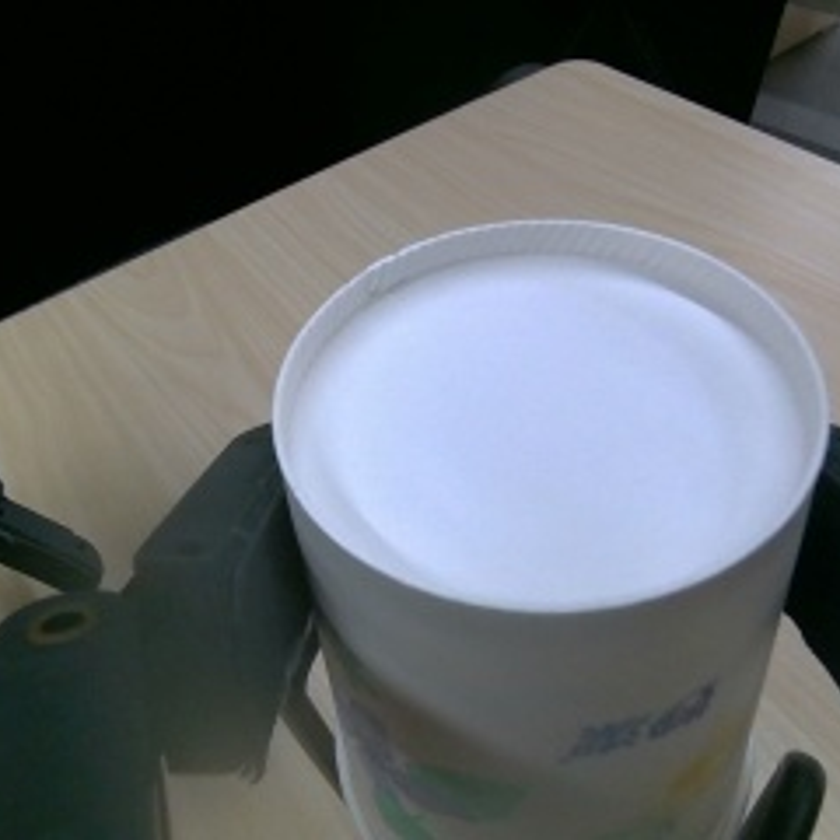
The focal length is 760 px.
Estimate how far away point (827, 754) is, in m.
0.232
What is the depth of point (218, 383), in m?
0.366
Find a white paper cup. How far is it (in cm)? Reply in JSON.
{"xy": [554, 411], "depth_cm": 7.7}
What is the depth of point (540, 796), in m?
0.075
